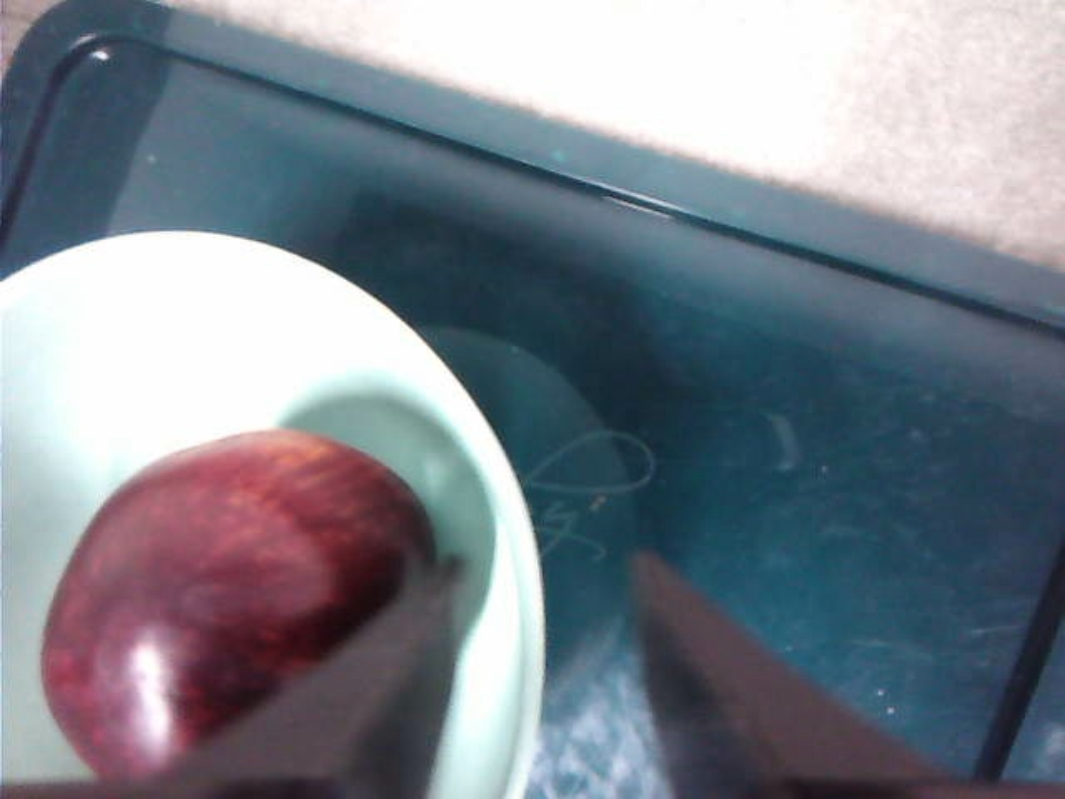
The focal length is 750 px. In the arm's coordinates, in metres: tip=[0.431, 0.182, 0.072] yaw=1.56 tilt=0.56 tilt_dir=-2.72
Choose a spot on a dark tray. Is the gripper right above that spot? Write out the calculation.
Dark tray: pixel (796, 395)
Going straight down, the gripper lands at: (551, 577)
Offset right in the image ≈ 0.041 m
Offset up in the image ≈ 0.033 m
Image right, in the arm's axes = (cos(yaw), sin(yaw)) = (cos(1.56), sin(1.56)) = (0.011, 1.000)
Image up, in the arm's axes = (-sin(yaw), cos(yaw)) = (-1.000, 0.011)
Move = offset right × image right + offset up × image up = 0.041 × (0.011, 1.000) + 0.033 × (-1.000, 0.011) = (-0.033, 0.041) m
Goal = tip + move = (0.431, 0.182) + (-0.033, 0.041) = (0.398, 0.223) m
Distance to move = √((-0.033)² + 0.041²) = 0.053 m
Lined up (within 0.02 m)? 0.053 ≥ 0.02, so no
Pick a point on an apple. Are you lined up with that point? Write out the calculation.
Apple: pixel (242, 553)
Going straight down, the gripper lands at: (551, 577)
Offset right in the image ≈ -0.039 m
Offset up in the image ≈ 0.005 m
Image right, in the arm's axes = (cos(yaw), sin(yaw)) = (cos(1.56), sin(1.56)) = (0.011, 1.000)
Image up, in the arm's axes = (-sin(yaw), cos(yaw)) = (-1.000, 0.011)
Move = offset right × image right + offset up × image up = -0.039 × (0.011, 1.000) + 0.005 × (-1.000, 0.011) = (-0.005, -0.039) m
Goal = tip + move = (0.431, 0.182) + (-0.005, -0.039) = (0.426, 0.143) m
Distance to move = √((-0.005)² + (-0.039)²) = 0.039 m
Lined up (within 0.02 m)? 0.039 ≥ 0.02, so no
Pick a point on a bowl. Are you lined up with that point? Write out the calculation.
Bowl: pixel (153, 345)
Going straight down, the gripper lands at: (551, 577)
Offset right in the image ≈ -0.067 m
Offset up in the image ≈ 0.038 m
Image right, in the arm's axes = (cos(yaw), sin(yaw)) = (cos(1.56), sin(1.56)) = (0.011, 1.000)
Image up, in the arm's axes = (-sin(yaw), cos(yaw)) = (-1.000, 0.011)
Move = offset right × image right + offset up × image up = -0.067 × (0.011, 1.000) + 0.038 × (-1.000, 0.011) = (-0.039, -0.067) m
Goal = tip + move = (0.431, 0.182) + (-0.039, -0.067) = (0.392, 0.115) m
Distance to move = √((-0.039)² + (-0.067)²) = 0.078 m
Lined up (within 0.02 m)? 0.078 ≥ 0.02, so no
